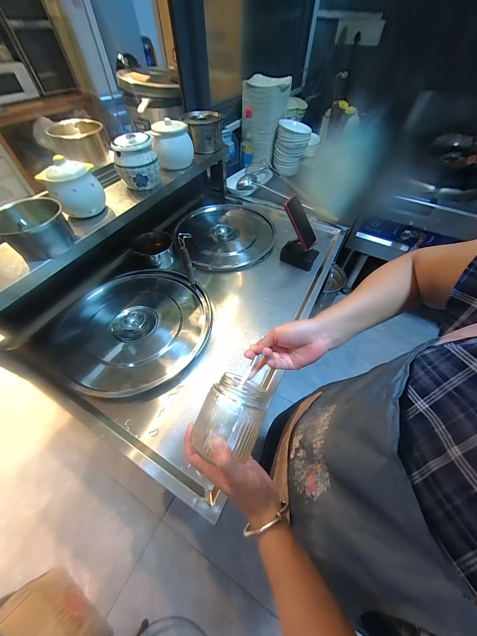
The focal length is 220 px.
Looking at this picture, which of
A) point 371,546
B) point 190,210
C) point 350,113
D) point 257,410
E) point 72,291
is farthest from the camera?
point 350,113

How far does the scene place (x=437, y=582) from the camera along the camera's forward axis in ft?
0.433

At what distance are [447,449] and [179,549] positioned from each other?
119.6cm

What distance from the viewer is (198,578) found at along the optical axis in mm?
846

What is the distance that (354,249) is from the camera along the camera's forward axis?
129.0 cm

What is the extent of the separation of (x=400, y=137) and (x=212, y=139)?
114.0 centimetres

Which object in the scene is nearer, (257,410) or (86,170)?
(257,410)

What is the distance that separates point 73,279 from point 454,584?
2.949 ft

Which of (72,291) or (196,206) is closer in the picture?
(72,291)

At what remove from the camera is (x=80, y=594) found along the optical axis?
77.5 cm

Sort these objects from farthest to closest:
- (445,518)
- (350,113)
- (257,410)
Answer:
1. (350,113)
2. (257,410)
3. (445,518)

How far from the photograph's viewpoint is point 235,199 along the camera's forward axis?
0.965 metres

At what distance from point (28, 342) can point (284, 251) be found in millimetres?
804

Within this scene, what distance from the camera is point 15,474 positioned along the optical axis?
39.99 inches

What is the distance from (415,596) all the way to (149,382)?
488mm

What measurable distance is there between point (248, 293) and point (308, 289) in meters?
0.197

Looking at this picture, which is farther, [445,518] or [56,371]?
[56,371]

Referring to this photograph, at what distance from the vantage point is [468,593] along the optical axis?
119mm

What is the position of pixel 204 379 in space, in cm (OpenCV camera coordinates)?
(-8.3, 15.0, 53.2)

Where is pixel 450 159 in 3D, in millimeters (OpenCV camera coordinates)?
(999, -746, 1031)

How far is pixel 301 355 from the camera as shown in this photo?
0.310 m

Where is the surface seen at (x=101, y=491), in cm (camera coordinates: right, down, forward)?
(-61.7, 77.8, 98.4)

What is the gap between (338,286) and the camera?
4.288ft
